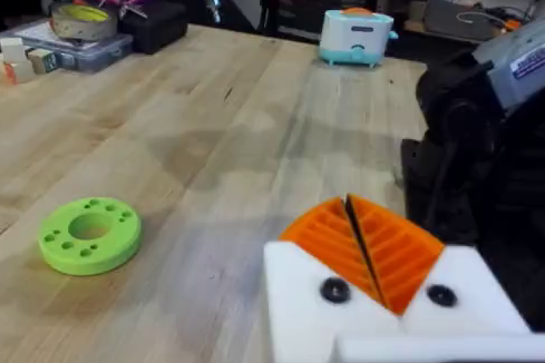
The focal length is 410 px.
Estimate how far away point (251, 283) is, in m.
0.356
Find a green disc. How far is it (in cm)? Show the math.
Location: (90, 231)
Endpoints: (38, 236), (139, 236)
Apparent size = 139 - 38 = 101 px
Physical size ≈ 8.6 cm
Distance from the camera = focal length · physical size / apparent size = 410 · 8.6 / 101 = 34.9 cm
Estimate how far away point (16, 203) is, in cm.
41.3
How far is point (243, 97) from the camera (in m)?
0.661
